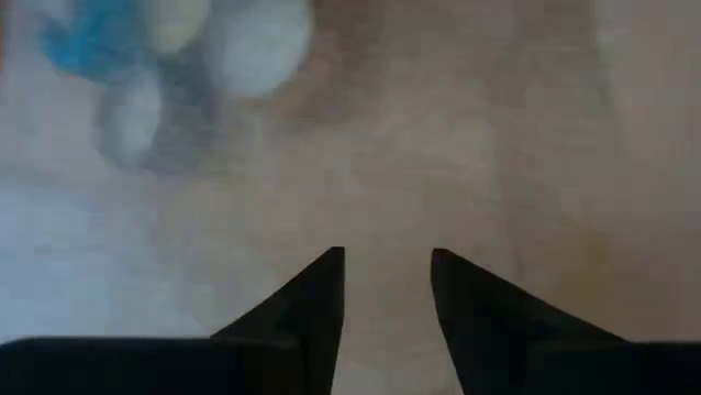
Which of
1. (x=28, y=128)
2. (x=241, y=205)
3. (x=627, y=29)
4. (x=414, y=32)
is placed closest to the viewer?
(x=627, y=29)

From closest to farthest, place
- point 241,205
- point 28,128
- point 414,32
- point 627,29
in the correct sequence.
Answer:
point 627,29, point 414,32, point 241,205, point 28,128

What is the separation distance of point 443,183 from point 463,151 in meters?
0.016

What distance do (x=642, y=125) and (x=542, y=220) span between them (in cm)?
4.7

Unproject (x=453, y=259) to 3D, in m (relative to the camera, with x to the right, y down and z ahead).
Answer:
(0.028, 0.017, 0.095)

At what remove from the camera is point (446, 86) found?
0.157 metres

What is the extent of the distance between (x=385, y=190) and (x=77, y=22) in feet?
0.623

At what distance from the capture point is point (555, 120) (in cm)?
13.8

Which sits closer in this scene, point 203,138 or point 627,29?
point 627,29

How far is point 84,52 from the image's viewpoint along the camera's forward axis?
197 mm

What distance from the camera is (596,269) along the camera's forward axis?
127mm

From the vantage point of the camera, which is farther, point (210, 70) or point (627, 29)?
point (210, 70)

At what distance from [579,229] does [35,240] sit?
1.196 feet

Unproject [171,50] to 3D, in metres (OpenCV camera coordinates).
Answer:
(-0.094, -0.077, 0.186)

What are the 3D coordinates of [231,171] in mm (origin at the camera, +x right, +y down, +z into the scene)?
(-67, -15, 201)

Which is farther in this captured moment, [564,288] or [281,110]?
[281,110]

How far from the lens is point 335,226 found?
0.172 metres

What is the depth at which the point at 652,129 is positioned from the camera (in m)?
0.124

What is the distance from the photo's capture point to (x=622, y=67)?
0.130m

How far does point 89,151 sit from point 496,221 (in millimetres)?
282

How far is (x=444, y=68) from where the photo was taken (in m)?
0.158

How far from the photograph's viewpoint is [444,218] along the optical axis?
0.152 meters

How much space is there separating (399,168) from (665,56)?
10.4 centimetres
